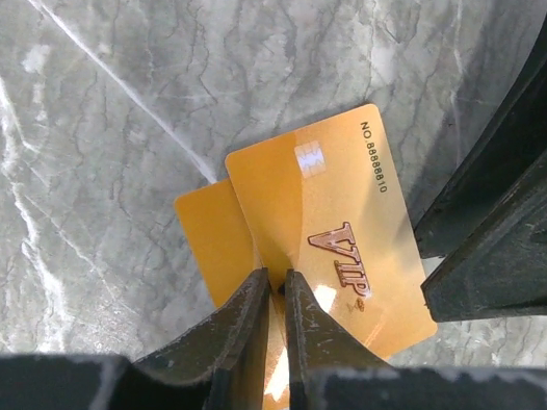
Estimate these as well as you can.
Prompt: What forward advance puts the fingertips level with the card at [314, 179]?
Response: 0.025 meters

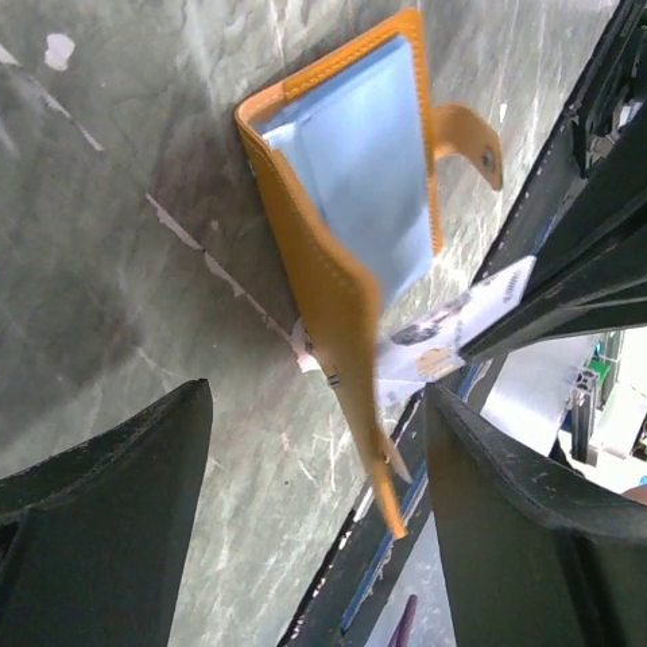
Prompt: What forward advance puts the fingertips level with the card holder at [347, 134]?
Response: 0.077 meters

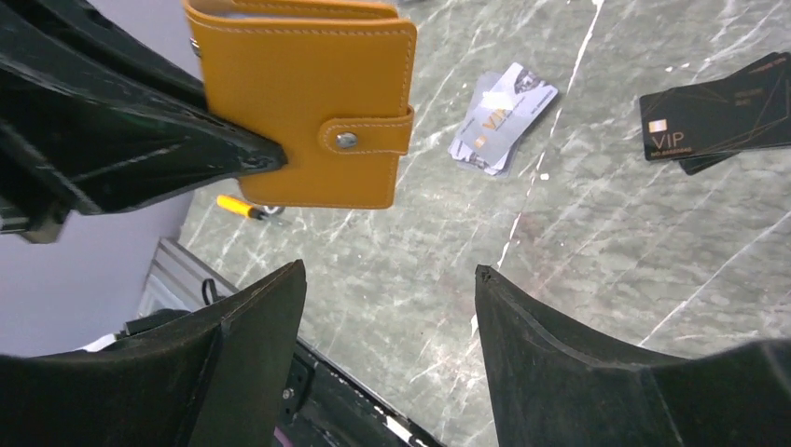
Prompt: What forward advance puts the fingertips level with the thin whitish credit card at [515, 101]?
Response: 0.237 meters

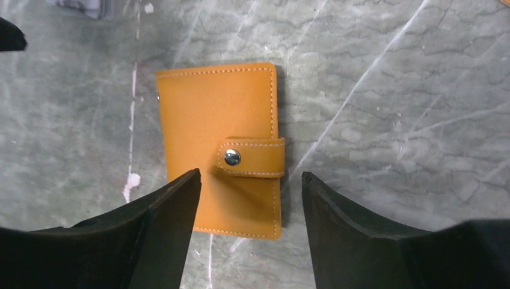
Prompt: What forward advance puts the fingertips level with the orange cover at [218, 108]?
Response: 0.031 meters

